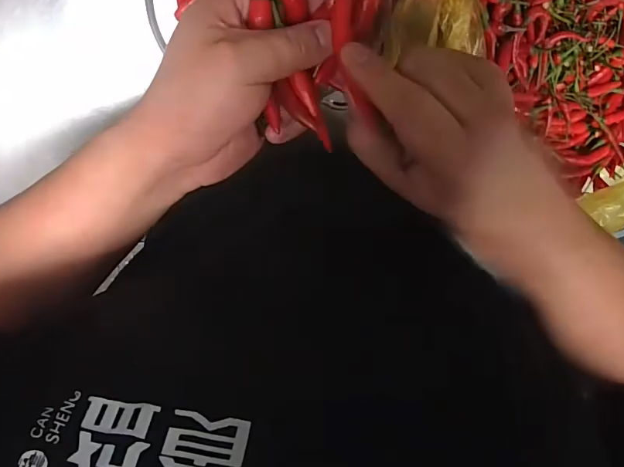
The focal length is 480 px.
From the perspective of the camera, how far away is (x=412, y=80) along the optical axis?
0.195 m

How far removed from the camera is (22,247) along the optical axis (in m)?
0.229

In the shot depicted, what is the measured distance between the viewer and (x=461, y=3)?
0.290m

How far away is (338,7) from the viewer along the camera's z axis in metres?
0.208

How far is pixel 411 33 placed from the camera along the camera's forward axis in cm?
30.0

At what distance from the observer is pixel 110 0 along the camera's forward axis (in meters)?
0.362

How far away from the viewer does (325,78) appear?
8.98 inches

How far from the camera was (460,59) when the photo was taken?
205 mm
